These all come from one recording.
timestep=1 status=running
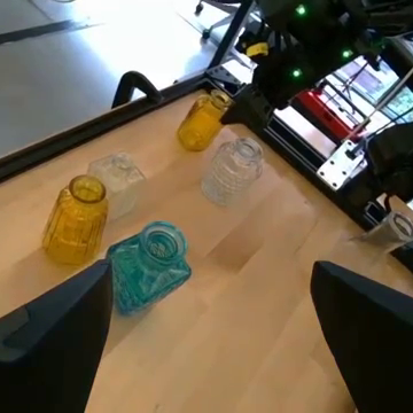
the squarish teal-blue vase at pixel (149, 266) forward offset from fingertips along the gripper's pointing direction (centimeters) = 21.9
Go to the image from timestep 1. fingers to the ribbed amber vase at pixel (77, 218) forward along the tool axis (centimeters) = 25.6
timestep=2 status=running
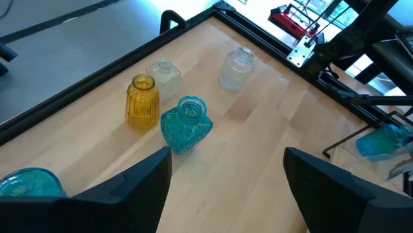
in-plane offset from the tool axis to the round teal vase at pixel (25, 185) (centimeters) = left: 22.7, down: 10.2
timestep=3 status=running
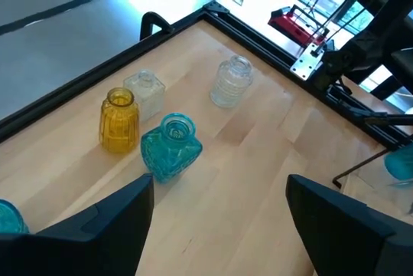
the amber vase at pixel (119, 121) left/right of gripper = left
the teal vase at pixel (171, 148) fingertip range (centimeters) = 23.0
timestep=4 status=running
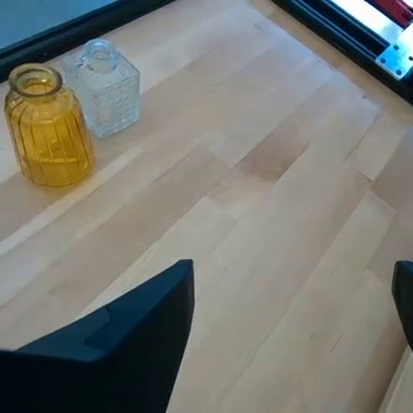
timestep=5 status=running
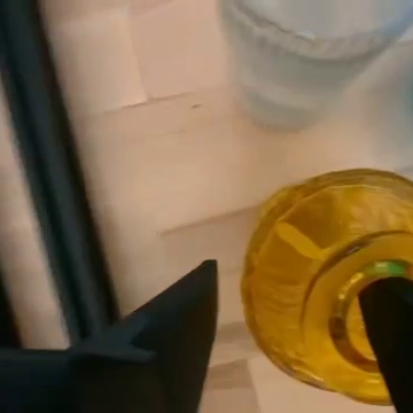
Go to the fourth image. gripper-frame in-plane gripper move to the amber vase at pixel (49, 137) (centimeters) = left: 18.3, up: 0.8
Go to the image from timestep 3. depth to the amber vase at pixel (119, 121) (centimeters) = 35.8
